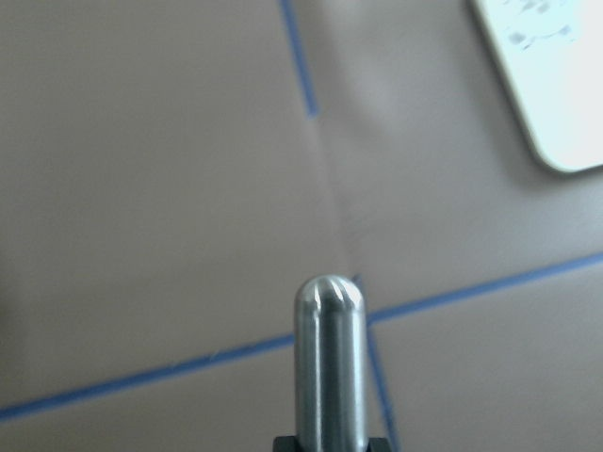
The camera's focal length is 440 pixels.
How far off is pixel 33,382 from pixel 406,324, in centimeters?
Around 29.5 cm
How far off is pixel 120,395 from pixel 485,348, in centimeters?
Around 30.1 cm
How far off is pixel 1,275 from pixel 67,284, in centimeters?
Around 5.0 cm
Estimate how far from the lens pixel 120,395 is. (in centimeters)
Around 33.0 cm
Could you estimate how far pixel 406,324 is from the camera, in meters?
Around 0.374 m
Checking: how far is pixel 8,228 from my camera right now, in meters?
Around 0.349 m
